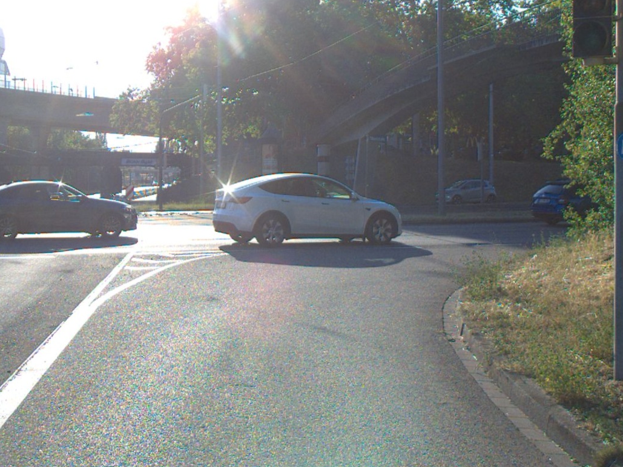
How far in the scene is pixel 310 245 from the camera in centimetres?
2284

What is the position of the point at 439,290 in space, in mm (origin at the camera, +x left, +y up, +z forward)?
(-1841, -774, 14437)

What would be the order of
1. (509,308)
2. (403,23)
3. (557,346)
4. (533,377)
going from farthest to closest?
(403,23) > (509,308) > (557,346) > (533,377)

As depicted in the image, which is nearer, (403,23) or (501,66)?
(501,66)

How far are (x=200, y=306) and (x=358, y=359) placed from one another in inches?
143

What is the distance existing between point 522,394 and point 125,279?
8.94 meters

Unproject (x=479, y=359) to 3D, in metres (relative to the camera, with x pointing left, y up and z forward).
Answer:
(-1.49, -1.06, 8.93)

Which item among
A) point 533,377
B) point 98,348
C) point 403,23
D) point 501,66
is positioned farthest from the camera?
point 403,23

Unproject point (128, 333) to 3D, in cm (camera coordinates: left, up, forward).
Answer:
(183, -96, 972)

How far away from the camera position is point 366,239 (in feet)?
77.1

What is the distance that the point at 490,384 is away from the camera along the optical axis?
25.8 ft

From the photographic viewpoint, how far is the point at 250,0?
77738 mm

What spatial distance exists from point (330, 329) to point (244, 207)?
12.0 metres

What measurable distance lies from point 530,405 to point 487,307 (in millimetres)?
4071

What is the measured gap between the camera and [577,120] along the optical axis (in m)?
13.0

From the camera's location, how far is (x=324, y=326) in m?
10.6

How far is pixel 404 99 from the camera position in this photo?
60.3m

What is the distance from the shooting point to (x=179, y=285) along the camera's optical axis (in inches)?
561

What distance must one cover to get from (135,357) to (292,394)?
1.85 m

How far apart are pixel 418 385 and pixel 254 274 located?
8.52 meters

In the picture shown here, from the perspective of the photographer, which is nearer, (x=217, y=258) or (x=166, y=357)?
(x=166, y=357)

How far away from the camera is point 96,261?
60.2 feet

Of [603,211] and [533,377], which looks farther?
[603,211]
